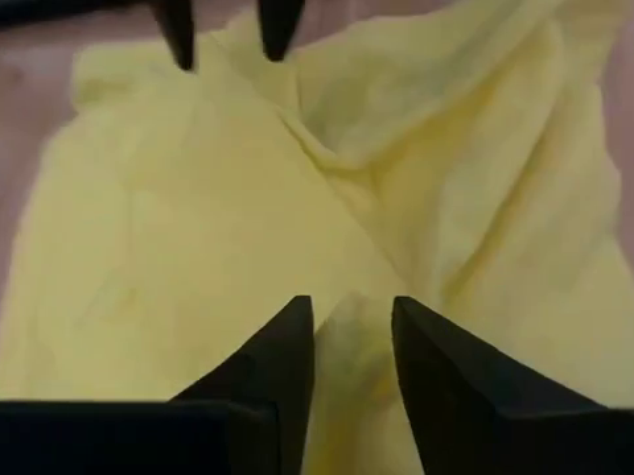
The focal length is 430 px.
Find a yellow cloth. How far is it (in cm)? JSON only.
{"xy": [344, 306], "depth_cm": 16.3}
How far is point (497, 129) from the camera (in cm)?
17.8
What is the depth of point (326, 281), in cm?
17.2
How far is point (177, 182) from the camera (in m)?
0.212
